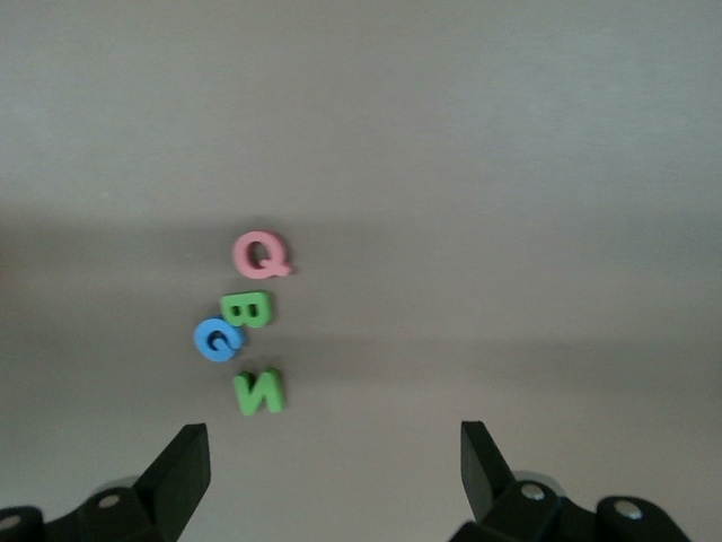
vertically in the picture, does the red-pink letter near (274, 265) go down or up to reach the green letter near (266, 388)?
down

Based on the image, should the gripper go right or left to steer clear of the green letter near (266, 388)?
right

For alignment with the gripper, which side of the frame should the red-pink letter near (274, 265) be shifted toward?
right

